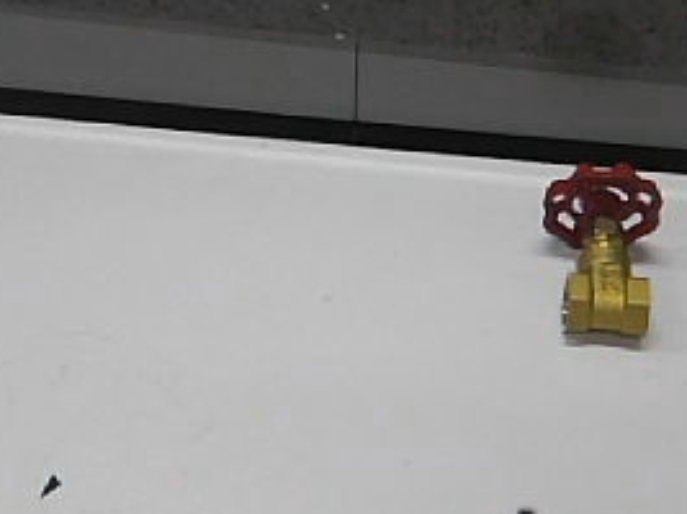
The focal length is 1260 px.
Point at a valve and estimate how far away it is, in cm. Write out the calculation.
Position in the image: (608, 206)
Edge pixels: (602, 168), (602, 330)
Span in pixels = 330 − 168 = 162 px
Physical span ≈ 7.1 cm
Depth = focal length × physical span / span in pixels = 1260 × 7.1 / 162 = 55.2 cm
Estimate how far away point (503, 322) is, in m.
0.526
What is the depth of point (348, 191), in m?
0.584
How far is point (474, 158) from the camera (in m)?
0.614
